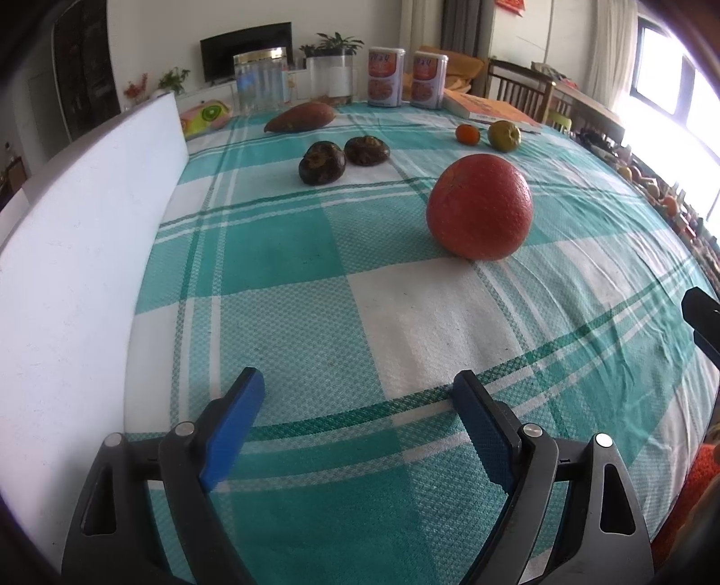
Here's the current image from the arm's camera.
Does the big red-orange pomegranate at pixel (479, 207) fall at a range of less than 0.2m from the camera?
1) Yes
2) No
1) Yes
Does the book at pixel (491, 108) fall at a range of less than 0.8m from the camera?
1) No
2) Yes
2) Yes
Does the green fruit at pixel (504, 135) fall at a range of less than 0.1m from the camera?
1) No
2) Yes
1) No
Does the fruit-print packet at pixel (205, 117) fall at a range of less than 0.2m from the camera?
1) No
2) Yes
1) No
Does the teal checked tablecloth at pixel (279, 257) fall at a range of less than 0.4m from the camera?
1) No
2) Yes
2) Yes
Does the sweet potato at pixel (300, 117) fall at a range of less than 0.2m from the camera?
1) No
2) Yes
1) No
